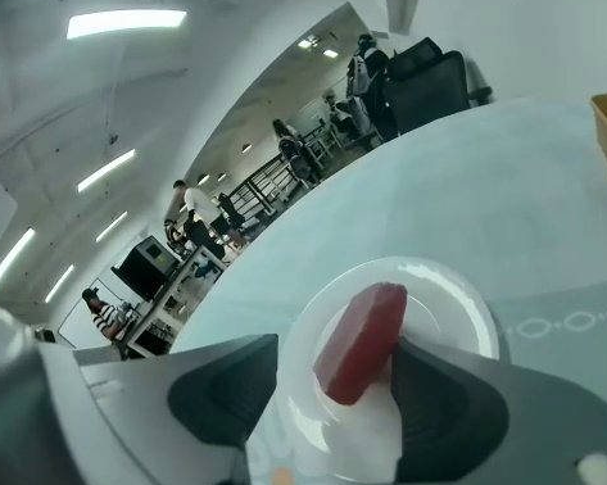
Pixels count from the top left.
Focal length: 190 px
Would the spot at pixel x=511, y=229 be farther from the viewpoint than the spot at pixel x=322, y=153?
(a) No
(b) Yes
a

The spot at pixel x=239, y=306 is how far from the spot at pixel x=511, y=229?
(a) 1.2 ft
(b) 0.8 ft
a

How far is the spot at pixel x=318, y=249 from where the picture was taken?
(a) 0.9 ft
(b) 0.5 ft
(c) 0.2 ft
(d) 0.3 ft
a

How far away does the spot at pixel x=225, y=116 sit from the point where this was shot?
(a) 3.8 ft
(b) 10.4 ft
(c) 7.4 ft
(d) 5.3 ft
b

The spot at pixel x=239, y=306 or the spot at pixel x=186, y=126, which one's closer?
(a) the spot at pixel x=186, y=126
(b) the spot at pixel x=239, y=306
b

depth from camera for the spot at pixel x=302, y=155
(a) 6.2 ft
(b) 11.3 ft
b

